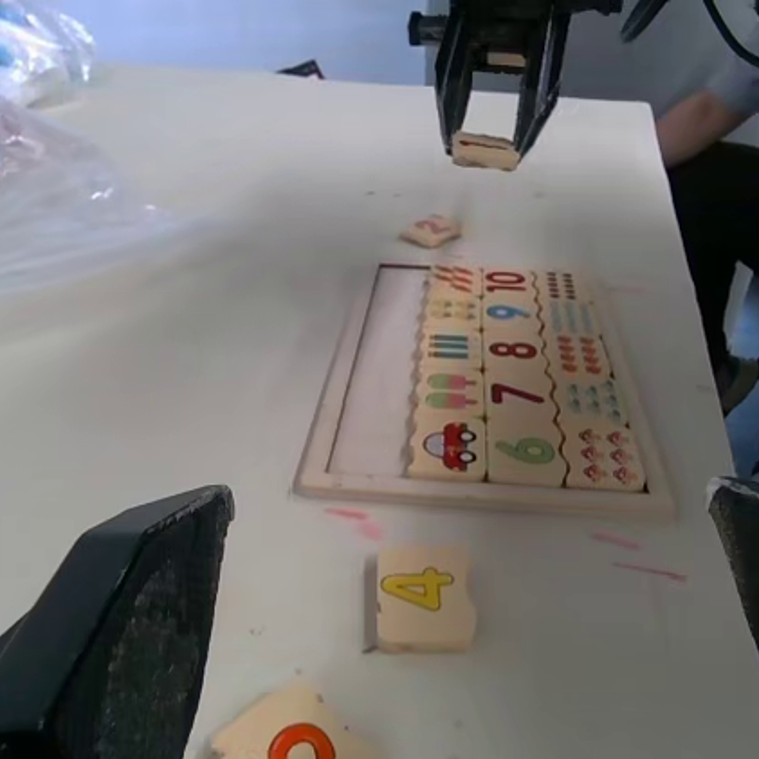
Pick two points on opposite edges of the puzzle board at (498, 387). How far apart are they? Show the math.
Physical span ≈ 13.0 cm
Opposite edges: (329, 378), (637, 396)
Span in the image = √((637 - 329)² + (396 - 378)²) = 309 px
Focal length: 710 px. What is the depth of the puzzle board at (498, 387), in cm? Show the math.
Depth = focal length · physical span / span in the image = 710 · 13.0 / 309 = 29.9 cm
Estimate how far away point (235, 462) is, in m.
0.260
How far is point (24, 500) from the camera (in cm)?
24.0
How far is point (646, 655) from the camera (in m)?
0.199
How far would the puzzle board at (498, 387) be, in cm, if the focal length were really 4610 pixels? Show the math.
Depth = focal length · physical span / span in the image = 4610 · 13.0 / 309 = 193.9 cm
